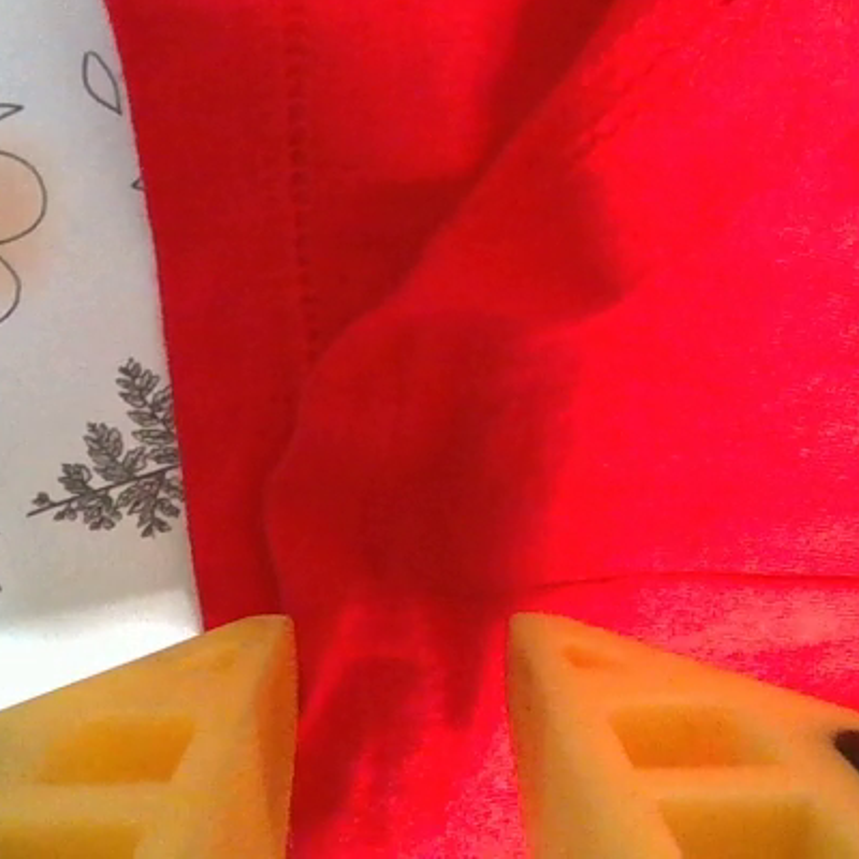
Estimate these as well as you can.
Measured in the wrist cam image, the red cloth at <769, 280>'s vertical distance from the end effector's aim line is 1.3 inches up.
The lateral offset of the red cloth at <769, 280> from the gripper fingertips is 1.9 inches to the right.
